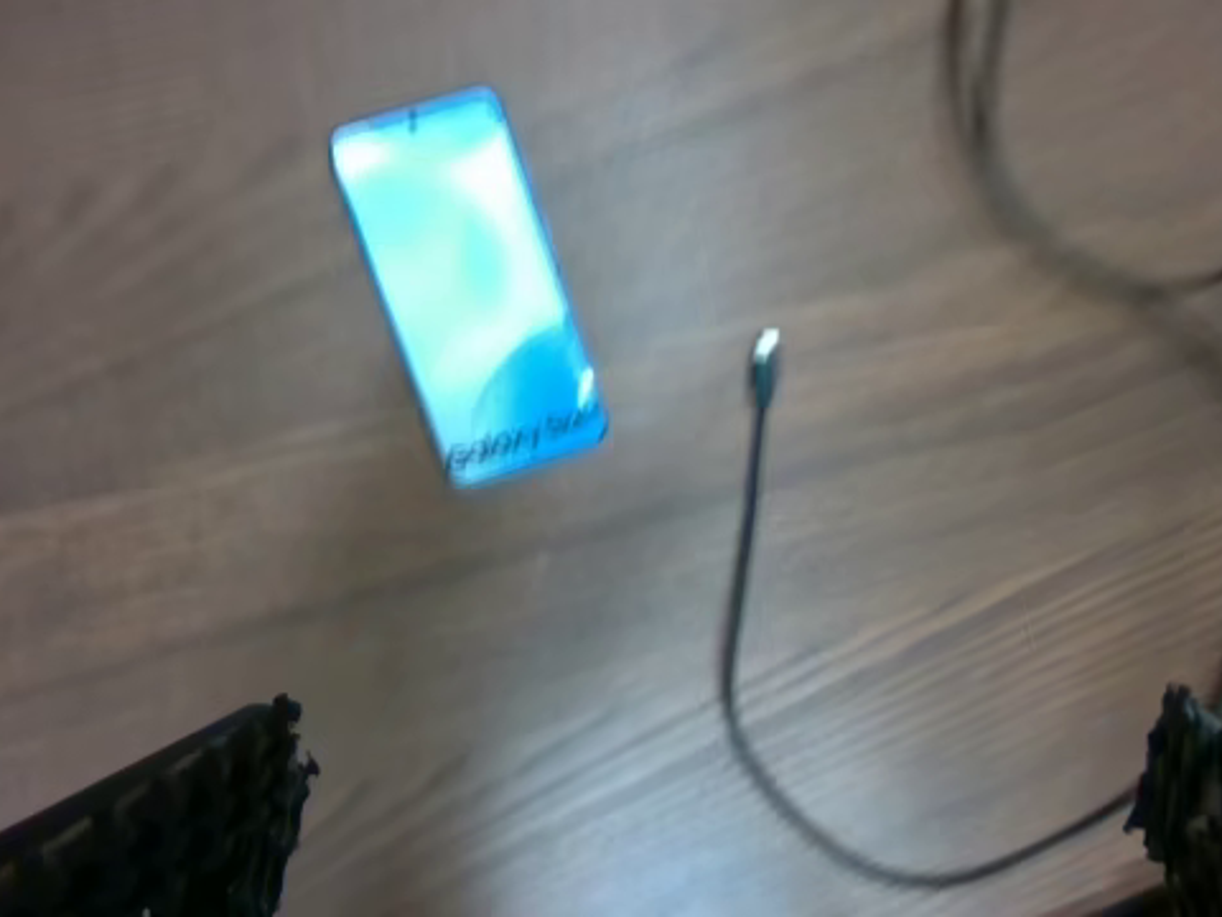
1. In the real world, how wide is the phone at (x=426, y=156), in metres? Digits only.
0.074
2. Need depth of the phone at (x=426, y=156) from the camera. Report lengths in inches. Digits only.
13.7
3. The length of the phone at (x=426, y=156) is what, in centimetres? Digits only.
16.0
